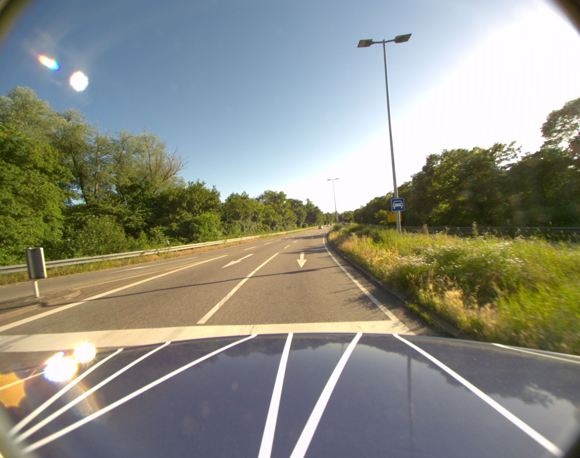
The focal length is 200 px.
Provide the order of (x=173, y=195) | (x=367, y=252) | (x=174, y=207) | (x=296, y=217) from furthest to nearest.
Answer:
(x=296, y=217) → (x=174, y=207) → (x=173, y=195) → (x=367, y=252)

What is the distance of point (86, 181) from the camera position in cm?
2385

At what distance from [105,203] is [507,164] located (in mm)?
44476

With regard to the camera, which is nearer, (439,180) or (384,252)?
(384,252)

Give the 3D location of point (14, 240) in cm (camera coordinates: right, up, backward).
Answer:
(-1834, -59, -1350)

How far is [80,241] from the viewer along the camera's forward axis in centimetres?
1546

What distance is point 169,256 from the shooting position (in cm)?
1454

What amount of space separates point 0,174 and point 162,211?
18.0m

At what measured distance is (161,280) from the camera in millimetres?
7292

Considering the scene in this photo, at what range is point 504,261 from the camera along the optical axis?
379 cm

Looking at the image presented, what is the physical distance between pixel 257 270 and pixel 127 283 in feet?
14.8

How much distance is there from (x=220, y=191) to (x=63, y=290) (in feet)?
99.7

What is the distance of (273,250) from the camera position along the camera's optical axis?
52.9 feet

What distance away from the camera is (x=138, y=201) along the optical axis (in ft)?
97.2

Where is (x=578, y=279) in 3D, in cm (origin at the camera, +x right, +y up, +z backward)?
(530, -88, -375)

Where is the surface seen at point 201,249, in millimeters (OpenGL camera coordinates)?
(-8103, -1603, -18448)

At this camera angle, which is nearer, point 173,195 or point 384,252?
point 384,252

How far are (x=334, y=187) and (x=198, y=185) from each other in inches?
933

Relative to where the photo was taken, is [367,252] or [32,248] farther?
[32,248]

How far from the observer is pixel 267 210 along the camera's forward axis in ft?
183

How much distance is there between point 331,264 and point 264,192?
194 ft

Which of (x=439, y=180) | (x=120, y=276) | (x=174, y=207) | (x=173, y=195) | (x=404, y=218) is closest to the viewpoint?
(x=120, y=276)

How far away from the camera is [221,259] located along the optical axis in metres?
12.0
